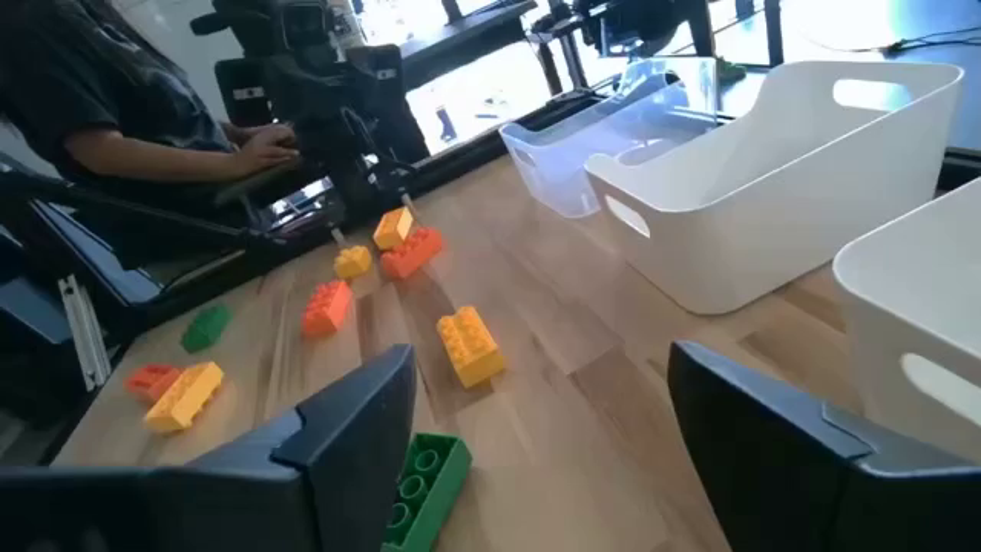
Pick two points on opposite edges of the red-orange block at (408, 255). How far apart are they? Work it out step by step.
True size: about 7.2 cm
Edge pixels: (385, 273), (439, 233)
Size in the image = sqrt((439 - 385)^2 + (273 - 233)^2) = 67 px
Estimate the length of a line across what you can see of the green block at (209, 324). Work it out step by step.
True size: about 6.8 cm
Edge pixels: (185, 349), (227, 308)
Size in the image = sqrt((227 - 185)^2 + (349 - 308)^2) = 59 px
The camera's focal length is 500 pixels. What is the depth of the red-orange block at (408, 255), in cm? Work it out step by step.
Distance = focal length * true size / size in the image = 500 * 7.2 / 67 = 53.7 cm
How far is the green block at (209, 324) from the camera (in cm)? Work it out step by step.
Distance = focal length * true size / size in the image = 500 * 6.8 / 59 = 57.6 cm
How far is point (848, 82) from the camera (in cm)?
36.7
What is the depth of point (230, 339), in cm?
56.0
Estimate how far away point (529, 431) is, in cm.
29.2
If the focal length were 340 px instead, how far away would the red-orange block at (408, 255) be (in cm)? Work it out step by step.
Distance = focal length * true size / size in the image = 340 * 7.2 / 67 = 36.5 cm
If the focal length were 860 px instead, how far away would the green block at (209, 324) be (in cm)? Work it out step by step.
Distance = focal length * true size / size in the image = 860 * 6.8 / 59 = 99.1 cm
